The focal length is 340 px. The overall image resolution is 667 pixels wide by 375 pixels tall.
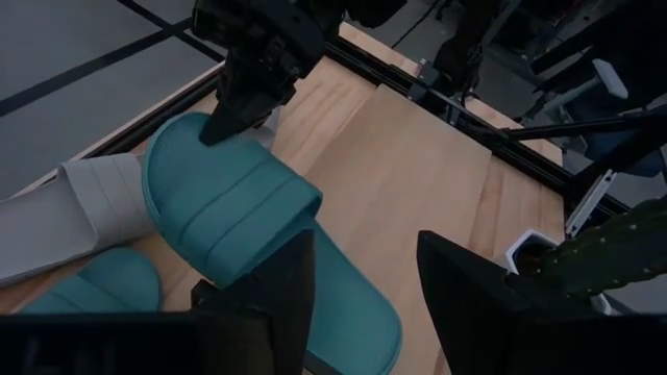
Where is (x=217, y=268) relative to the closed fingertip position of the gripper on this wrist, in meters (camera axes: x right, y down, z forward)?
(-0.095, 0.037, 0.132)

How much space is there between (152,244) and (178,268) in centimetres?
4.6

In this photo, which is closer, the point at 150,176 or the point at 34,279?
the point at 150,176

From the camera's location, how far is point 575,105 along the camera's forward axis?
6.132 ft

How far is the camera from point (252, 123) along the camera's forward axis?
307mm

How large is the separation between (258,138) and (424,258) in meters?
0.471

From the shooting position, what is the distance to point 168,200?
256 mm

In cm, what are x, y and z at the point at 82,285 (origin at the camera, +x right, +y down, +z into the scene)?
(-24.9, 9.4, 32.9)

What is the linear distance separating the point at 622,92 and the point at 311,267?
2.097 metres

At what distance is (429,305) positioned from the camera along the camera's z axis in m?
0.094

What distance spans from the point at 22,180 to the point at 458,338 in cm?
169.5

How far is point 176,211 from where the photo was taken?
0.252 m

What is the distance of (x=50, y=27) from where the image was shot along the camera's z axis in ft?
5.667

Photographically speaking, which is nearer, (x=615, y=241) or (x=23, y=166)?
(x=615, y=241)

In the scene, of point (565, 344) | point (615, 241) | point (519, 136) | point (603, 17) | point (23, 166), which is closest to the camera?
point (565, 344)

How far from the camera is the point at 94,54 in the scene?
67.60 inches

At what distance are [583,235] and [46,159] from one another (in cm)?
173.3

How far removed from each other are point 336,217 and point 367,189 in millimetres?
59

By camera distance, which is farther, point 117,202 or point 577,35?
point 577,35

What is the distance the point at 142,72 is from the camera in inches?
68.82

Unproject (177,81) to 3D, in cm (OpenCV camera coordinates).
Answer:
(-84.2, -58.0, 178.8)

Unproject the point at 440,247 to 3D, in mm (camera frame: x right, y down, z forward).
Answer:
(28, 15, 89)

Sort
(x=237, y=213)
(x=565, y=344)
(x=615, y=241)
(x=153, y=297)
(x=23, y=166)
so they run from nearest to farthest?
(x=565, y=344) → (x=237, y=213) → (x=615, y=241) → (x=153, y=297) → (x=23, y=166)

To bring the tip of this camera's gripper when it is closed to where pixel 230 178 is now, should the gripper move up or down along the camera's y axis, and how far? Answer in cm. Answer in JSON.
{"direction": "up", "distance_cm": 2.9}

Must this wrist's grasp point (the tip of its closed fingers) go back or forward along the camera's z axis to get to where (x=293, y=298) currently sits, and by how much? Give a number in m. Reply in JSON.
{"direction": "back", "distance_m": 0.034}

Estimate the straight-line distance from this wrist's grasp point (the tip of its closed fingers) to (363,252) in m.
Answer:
0.235

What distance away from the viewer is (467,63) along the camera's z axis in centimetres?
63.7
